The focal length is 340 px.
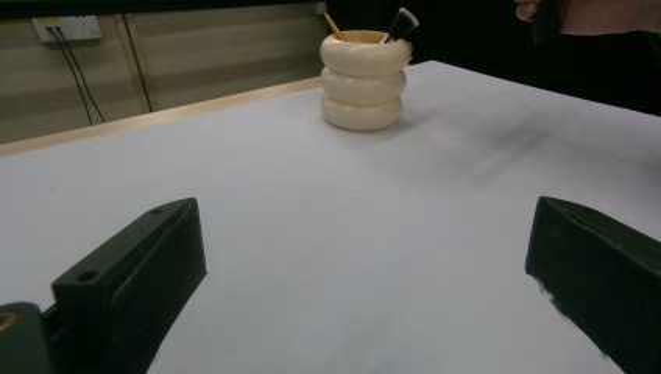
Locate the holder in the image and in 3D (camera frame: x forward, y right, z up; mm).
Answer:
(362, 80), at (371, 35, 118)

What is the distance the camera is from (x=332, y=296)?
0.689ft

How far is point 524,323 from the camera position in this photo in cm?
19.7

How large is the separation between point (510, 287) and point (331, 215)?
0.136 m

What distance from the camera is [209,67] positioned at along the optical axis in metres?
1.541

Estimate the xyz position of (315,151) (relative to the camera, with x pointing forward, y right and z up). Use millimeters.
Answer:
(363, -16, 38)

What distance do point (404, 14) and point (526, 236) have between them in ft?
0.856

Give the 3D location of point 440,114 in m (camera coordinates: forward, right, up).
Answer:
(0.457, 0.148, 0.099)

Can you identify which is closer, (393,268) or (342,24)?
(393,268)

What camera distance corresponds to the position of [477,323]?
0.645ft

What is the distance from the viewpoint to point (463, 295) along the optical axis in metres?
0.213

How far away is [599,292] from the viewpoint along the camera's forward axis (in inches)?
2.85

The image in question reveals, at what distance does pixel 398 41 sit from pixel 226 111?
0.773 ft

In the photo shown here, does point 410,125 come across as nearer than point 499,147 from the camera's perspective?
No

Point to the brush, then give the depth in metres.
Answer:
(401, 22), 0.376 metres

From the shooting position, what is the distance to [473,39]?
3.534 ft

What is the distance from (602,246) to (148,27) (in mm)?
1607

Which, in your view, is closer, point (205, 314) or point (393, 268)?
point (205, 314)

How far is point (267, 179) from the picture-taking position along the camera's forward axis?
1.041 feet
